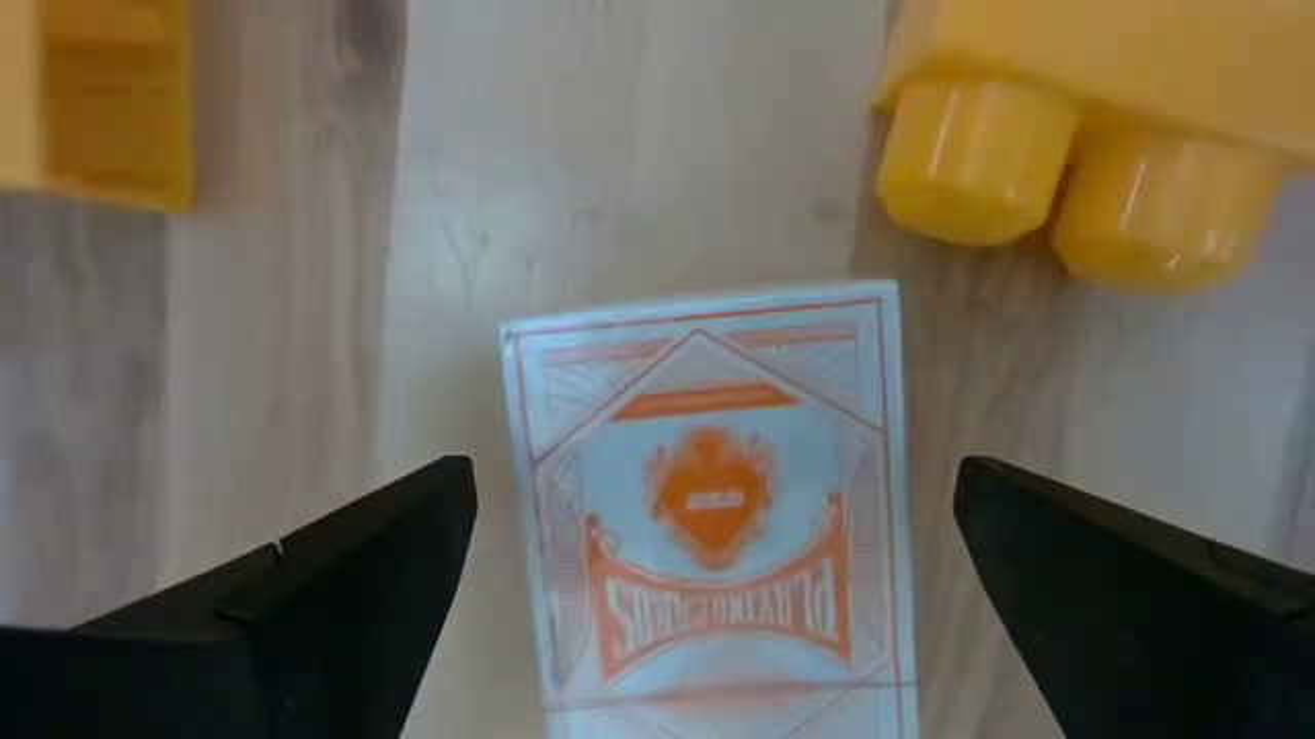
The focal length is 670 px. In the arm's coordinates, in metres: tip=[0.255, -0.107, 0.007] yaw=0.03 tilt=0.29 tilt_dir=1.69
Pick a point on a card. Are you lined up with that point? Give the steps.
Card: at (705, 409)
Going straight down, the gripper lands at: (720, 483)
Error right in the image ≈ -0.003 m
Error up in the image ≈ 0.013 m
Image right, in the arm's axes = (cos(yaw), sin(yaw)) = (cos(0.03), sin(0.03)) = (1.000, 0.030)
Image up, in the arm's axes = (-sin(yaw), cos(yaw)) = (-0.030, 1.000)
Move = error right × image right + error up × image up = -0.003 × (1.000, 0.030) + 0.013 × (-0.030, 1.000) = (-0.003, 0.013) m
New position = tip + move = (0.255, -0.107) + (-0.003, 0.013) = (0.252, -0.094) m
Distance to move = √((-0.003)² + 0.013²) = 0.013 m
Lined up (within 0.02 m)? 0.013 < 0.02, so yes
